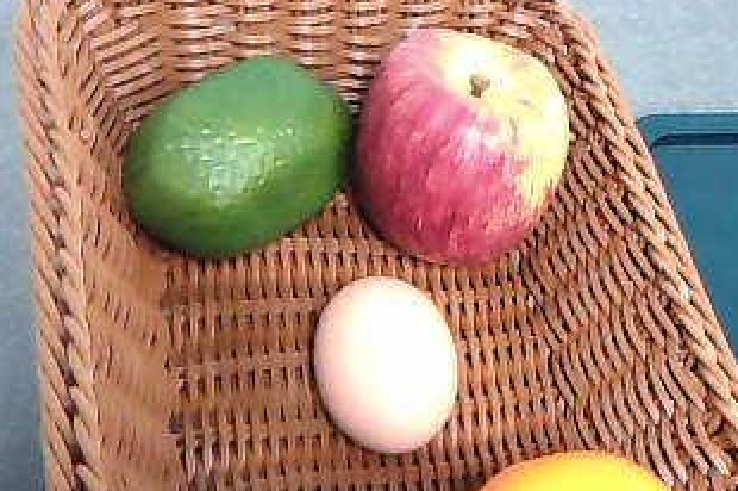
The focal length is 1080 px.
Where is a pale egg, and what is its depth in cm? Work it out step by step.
Position in the image: (386, 351)
Edge pixels: (385, 277), (385, 451)
Apparent span = 451 - 277 = 174 px
Real span: about 5.5 cm
Depth = focal length * real span / apparent span = 1080 * 5.5 / 174 = 34.1 cm
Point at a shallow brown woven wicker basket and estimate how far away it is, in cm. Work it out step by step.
Position in the image: (186, 427)
Edge pixels: (38, 317), (704, 295)
Apparent span = sqrt((704 - 38)^2 + (317 - 295)^2) = 666 px
Real span: about 19.7 cm
Depth = focal length * real span / apparent span = 1080 * 19.7 / 666 = 31.9 cm
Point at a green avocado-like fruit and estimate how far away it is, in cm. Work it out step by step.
Position in the image: (239, 156)
Edge pixels: (131, 212), (344, 105)
Apparent span = sqrt((344 - 131)^2 + (212 - 105)^2) = 238 px
Real span: about 7.6 cm
Depth = focal length * real span / apparent span = 1080 * 7.6 / 238 = 34.5 cm
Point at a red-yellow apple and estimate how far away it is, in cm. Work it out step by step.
Position in the image: (465, 117)
Edge pixels: (423, 255), (495, 40)
Apparent span = sqrt((495 - 423)^2 + (255 - 40)^2) = 227 px
Real span: about 7.6 cm
Depth = focal length * real span / apparent span = 1080 * 7.6 / 227 = 36.2 cm
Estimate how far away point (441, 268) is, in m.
0.39
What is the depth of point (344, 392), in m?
0.32
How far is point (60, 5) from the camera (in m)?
0.34
